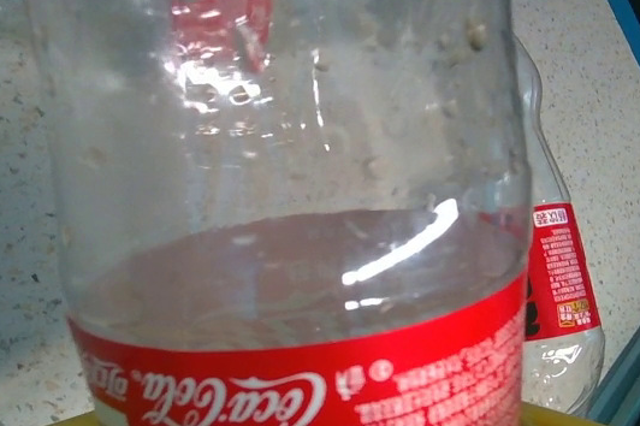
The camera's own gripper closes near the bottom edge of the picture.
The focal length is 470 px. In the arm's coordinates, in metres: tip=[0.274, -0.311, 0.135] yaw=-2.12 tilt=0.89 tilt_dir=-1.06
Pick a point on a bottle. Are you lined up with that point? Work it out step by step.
Bottle: pixel (564, 336)
Where the gripper would land if it went straight down: (332, 424)
Gap right in the image ≈ 0.160 m
Gap up in the image ≈ 0.030 m
Image right, in the arm's axes = (cos(yaw), sin(yaw)) = (cos(-2.12), sin(-2.12)) = (-0.522, -0.853)
Image up, in the arm's axes = (-sin(yaw), cos(yaw)) = (0.853, -0.522)
Move = gap right × image right + gap up × image up = 0.160 × (-0.522, -0.853) + 0.030 × (0.853, -0.522) = (-0.058, -0.152) m
Goal = tip + move = (0.274, -0.311) + (-0.058, -0.152) = (0.216, -0.463) m
Length of the move = √((-0.058)² + (-0.152)²) = 0.163 m
Lined up (within 0.02 m)? 0.163 ≥ 0.02, so no
